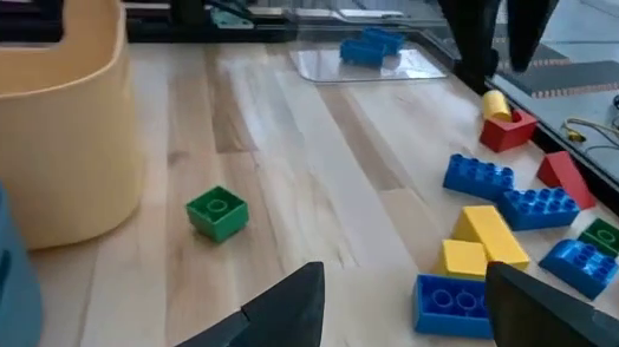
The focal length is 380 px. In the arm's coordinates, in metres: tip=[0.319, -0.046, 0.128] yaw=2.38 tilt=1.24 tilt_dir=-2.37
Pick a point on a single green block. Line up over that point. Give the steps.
Single green block: pixel (215, 213)
Going straight down, the gripper lands: below the picture
Gap right in the picture ≈ -0.110 m
Gap up in the picture ≈ 0.142 m
Picture right, in the arm's axes = (cos(yaw), sin(yaw)) = (cos(2.38), sin(2.38)) = (-0.724, 0.690)
Picture up, in the arm's axes = (-sin(yaw), cos(yaw)) = (-0.690, -0.724)
Move = gap right * picture right + gap up * picture up = -0.110 * (-0.724, 0.690) + 0.142 * (-0.690, -0.724) = (-0.018, -0.179) m
New position = tip + move = (0.319, -0.046) + (-0.018, -0.179) = (0.301, -0.225) m
Length of the move = sqrt((-0.018)^2 + (-0.179)^2) = 0.180 m
Lined up already (within 0.02 m)? 0.180 >= 0.02, so no
